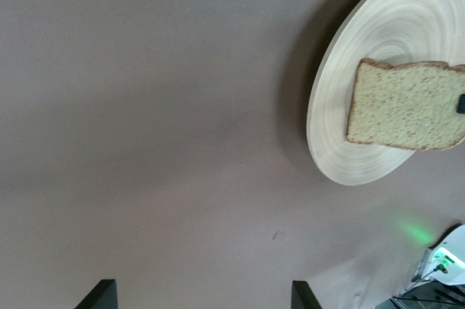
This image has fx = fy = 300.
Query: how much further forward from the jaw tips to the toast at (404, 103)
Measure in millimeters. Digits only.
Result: 267
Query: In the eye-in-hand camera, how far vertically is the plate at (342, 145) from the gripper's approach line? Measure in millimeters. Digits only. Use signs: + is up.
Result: 100
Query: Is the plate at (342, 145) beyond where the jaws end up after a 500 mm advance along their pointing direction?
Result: No.
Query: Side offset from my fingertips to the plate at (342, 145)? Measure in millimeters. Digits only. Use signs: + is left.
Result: -194
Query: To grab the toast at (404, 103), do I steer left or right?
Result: right
